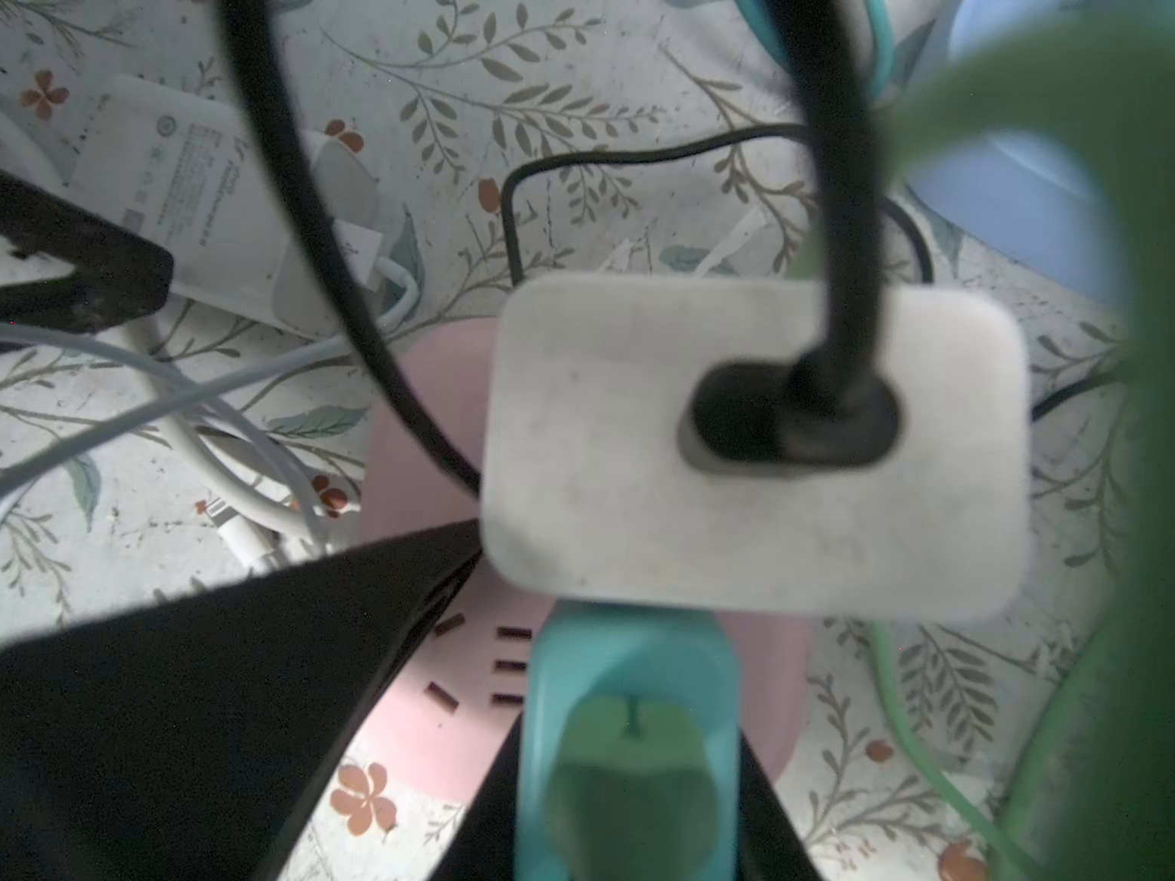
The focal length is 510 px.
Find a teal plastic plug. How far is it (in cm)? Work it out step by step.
Location: (557, 711)
Endpoints: (520, 756), (740, 761)
Span in the image = sqrt((740 - 520)^2 + (761 - 756)^2) = 220 px
Physical span ≈ 2.7 cm
Depth = focal length * physical span / span in the image = 510 * 2.7 / 220 = 6.3 cm
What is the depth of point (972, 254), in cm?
13.7
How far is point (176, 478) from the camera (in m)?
0.14
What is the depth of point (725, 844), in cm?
6.2
